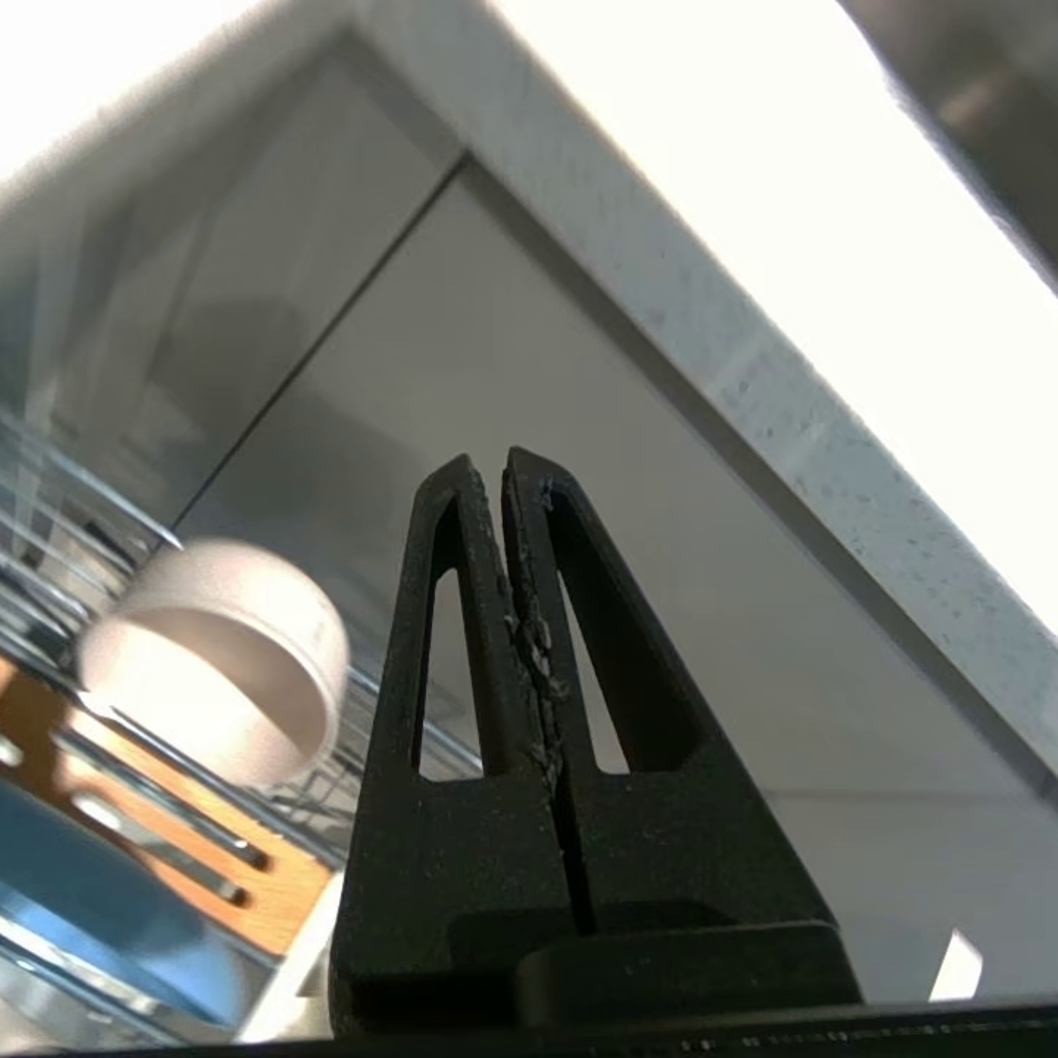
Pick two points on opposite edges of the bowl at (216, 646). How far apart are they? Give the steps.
True size ≈ 11.2 cm
Edge pixels: (127, 592), (340, 722)
Apparent size = √((340 − 127)² + (722 − 592)²) = 250 px
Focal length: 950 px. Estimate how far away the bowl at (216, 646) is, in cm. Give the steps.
Depth = focal length × true size / apparent size = 950 × 11.2 / 250 = 42.6 cm
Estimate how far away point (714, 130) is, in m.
0.26
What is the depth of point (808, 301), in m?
0.26
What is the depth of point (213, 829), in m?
0.44
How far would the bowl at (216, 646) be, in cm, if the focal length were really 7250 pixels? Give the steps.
Depth = focal length × true size / apparent size = 7250 × 11.2 / 250 = 324.8 cm
